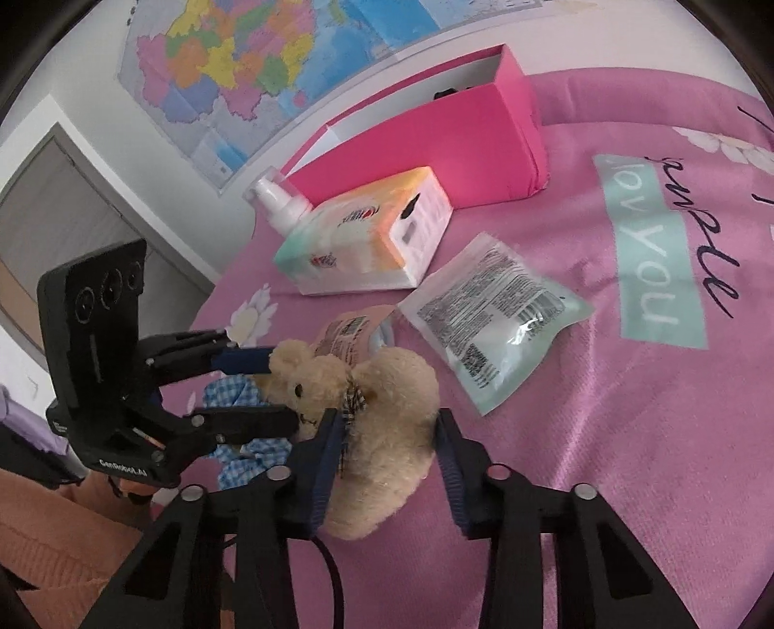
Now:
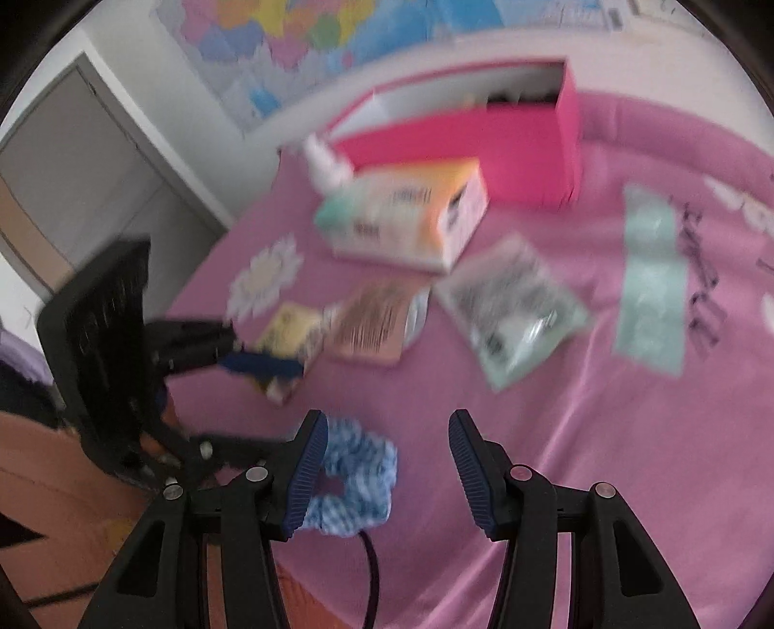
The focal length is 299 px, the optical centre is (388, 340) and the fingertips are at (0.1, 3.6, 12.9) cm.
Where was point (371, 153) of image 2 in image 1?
[325, 183]
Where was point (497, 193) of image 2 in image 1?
[459, 197]
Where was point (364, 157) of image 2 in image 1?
[320, 190]
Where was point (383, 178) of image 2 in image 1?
[335, 203]
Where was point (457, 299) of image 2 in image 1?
[425, 315]
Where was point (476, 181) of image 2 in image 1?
[432, 185]
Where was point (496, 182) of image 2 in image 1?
[455, 185]
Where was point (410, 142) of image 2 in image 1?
[359, 161]
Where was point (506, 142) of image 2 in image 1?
[455, 135]
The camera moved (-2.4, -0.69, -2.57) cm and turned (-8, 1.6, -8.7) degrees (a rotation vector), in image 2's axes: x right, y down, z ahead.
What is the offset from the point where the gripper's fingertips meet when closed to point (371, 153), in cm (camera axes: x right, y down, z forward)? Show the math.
Same point in image 1: (325, 183)
Lens distortion: too large to triangulate
Depth: about 24.7 cm
Right of the camera: about -1.7 cm
Down from the camera: about -18.1 cm
From the fingertips = (right, down, depth) - fingertips = (-1.7, -18.1, 24.7) - (0.1, 3.6, 12.9) = (-1.8, -21.7, 11.8) cm
Is that point where the fingertips would close? no
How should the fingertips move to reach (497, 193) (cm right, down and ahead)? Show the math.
Same point in image 1: (459, 197)
Lens distortion: too large to triangulate
Depth: about 22.5 cm
Right of the camera: about 9.4 cm
Down from the camera: about -12.8 cm
From the fingertips = (right, down, depth) - fingertips = (9.4, -12.8, 22.5) - (0.1, 3.6, 12.9) = (9.3, -16.4, 9.6) cm
Is that point where the fingertips would close? no
